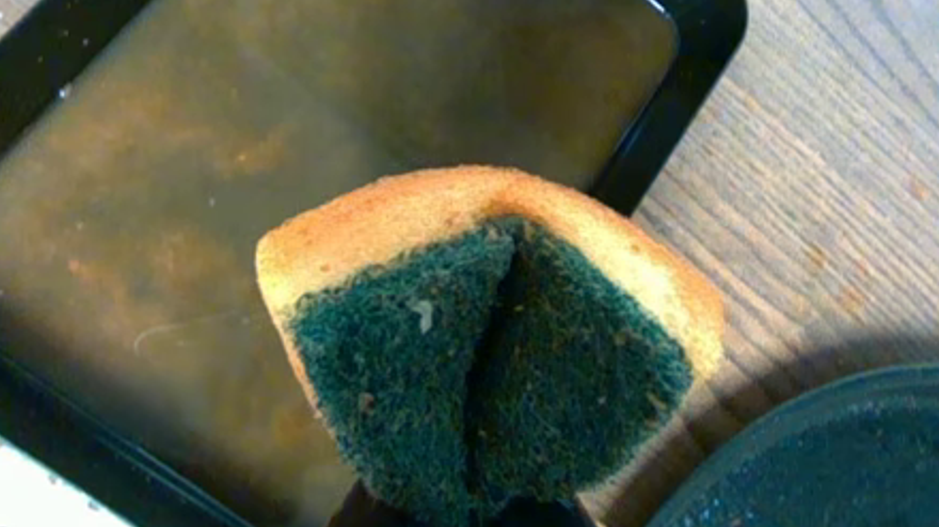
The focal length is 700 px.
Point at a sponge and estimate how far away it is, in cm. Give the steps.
Location: (500, 329)
Opposite edges: (434, 172), (575, 490)
Size in the image = √((575 - 434)² + (490 - 172)²) = 348 px
Physical size ≈ 3.7 cm
Distance = focal length × physical size / size in the image = 700 × 3.7 / 348 = 7.4 cm
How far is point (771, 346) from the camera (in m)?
0.295
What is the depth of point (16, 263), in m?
0.225
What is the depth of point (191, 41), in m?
0.248
